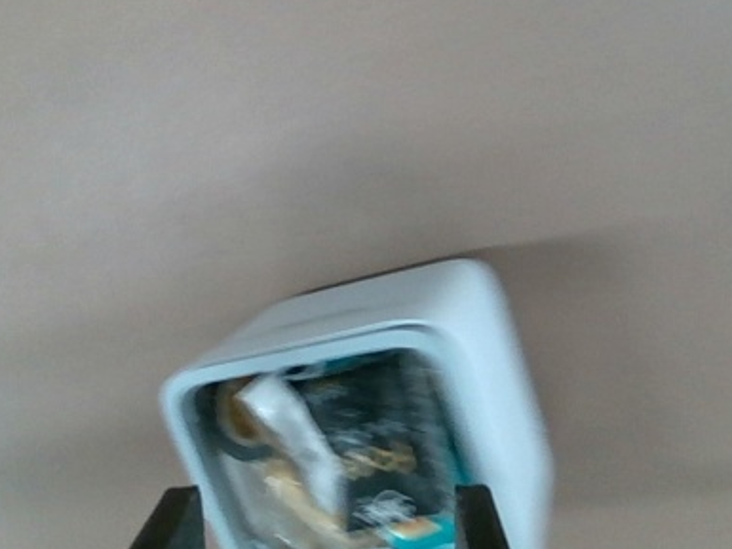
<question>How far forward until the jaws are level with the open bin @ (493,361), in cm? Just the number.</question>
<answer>18.2</answer>
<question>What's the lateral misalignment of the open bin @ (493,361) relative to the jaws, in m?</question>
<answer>right: 0.068</answer>
